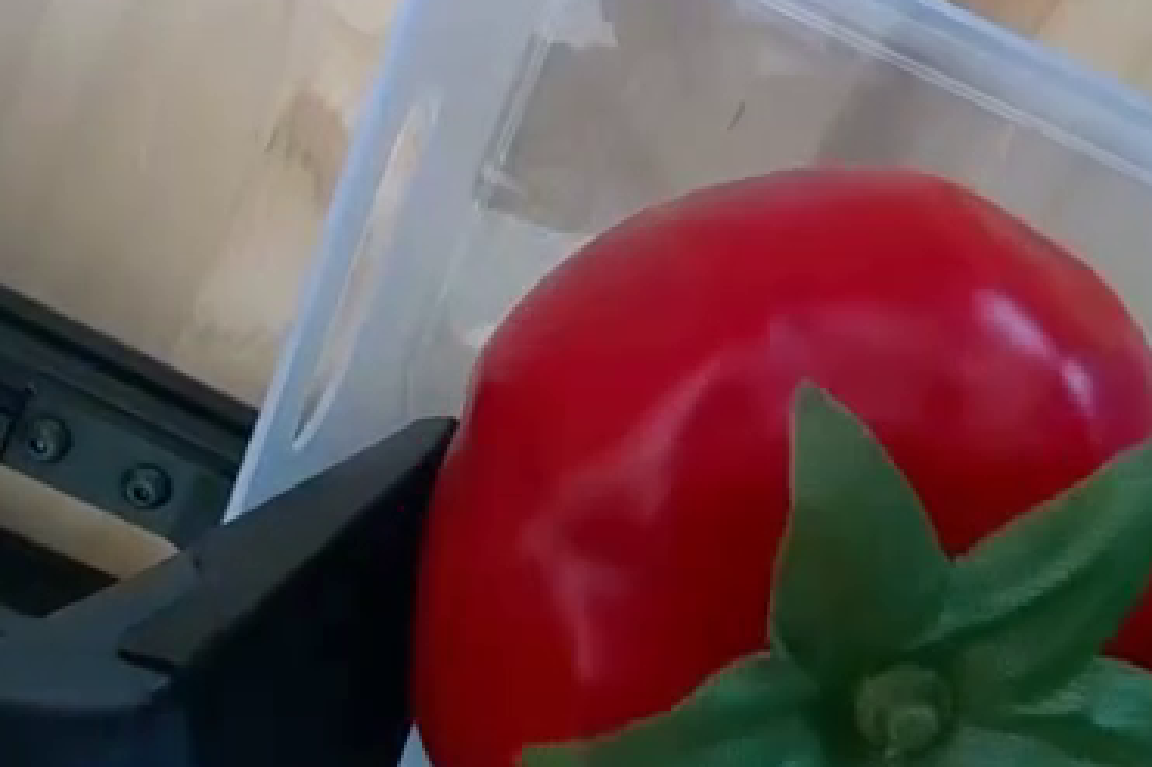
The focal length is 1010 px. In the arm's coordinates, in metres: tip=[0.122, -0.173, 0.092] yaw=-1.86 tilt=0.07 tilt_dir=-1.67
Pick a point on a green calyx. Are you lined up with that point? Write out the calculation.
Green calyx: at (929, 715)
Where the gripper would land: (772, 467)
Offset right in the image ≈ 0.003 m
Offset up in the image ≈ 0.006 m (as if seen from straight overhead; perspective puts the point's pixel below the landing spot)
Image right, in the arm's axes = (cos(yaw), sin(yaw)) = (cos(-1.86), sin(-1.86)) = (-0.285, -0.958)
Image up, in the arm's axes = (-sin(yaw), cos(yaw)) = (0.958, -0.285)
Move = offset right × image right + offset up × image up = 0.003 × (-0.285, -0.958) + 0.006 × (0.958, -0.285) = (0.005, -0.005) m
Target = tip + move = (0.122, -0.173) + (0.005, -0.005) = (0.127, -0.178) m
Length of the move = √(0.005² + (-0.005)²) = 0.007 m
Lined up (within 0.02 m)? 0.007 < 0.02, so yes
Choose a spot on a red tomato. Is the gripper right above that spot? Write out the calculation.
Red tomato: at (852, 281)
Where the gripper would land: (772, 467)
Offset right in the image ≈ 0.002 m
Offset up in the image ≈ 0.030 m
Image right, in the arm's axes = (cos(yaw), sin(yaw)) = (cos(-1.86), sin(-1.86)) = (-0.285, -0.958)
Image up, in the arm's axes = (-sin(yaw), cos(yaw)) = (0.958, -0.285)
Move = offset right × image right + offset up × image up = 0.002 × (-0.285, -0.958) + 0.030 × (0.958, -0.285) = (0.028, -0.010) m
Target = tip + move = (0.122, -0.173) + (0.028, -0.010) = (0.150, -0.183) m
Length of the move = √(0.028² + (-0.010)²) = 0.030 m
Lined up (within 0.02 m)? 0.030 ≥ 0.02, so no
